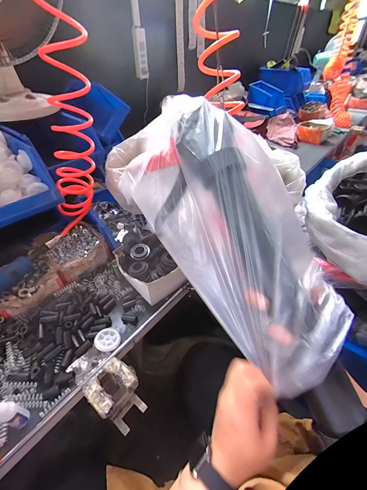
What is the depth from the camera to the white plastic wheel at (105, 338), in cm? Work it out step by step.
Edges: (93, 340), (120, 340)
True size across the view ≈ 5.5 cm
Size in the image = 120 - 93 = 27 px
Focal length ≈ 230 px
Depth = focal length × true size / size in the image = 230 × 5.5 / 27 = 46.9 cm
